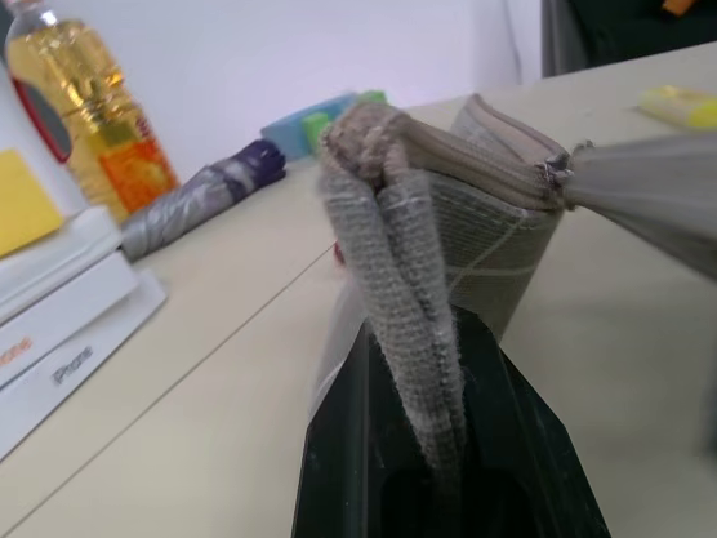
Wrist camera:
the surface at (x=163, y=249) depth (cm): 49
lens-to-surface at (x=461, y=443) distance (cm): 6
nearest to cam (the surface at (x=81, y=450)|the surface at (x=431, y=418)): surface at (x=431, y=418)
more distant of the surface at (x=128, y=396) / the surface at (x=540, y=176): surface at (x=128, y=396)
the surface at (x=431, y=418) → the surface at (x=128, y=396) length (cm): 25
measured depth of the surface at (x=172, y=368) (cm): 28
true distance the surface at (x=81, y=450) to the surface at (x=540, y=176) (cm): 24
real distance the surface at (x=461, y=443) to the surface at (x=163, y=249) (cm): 47
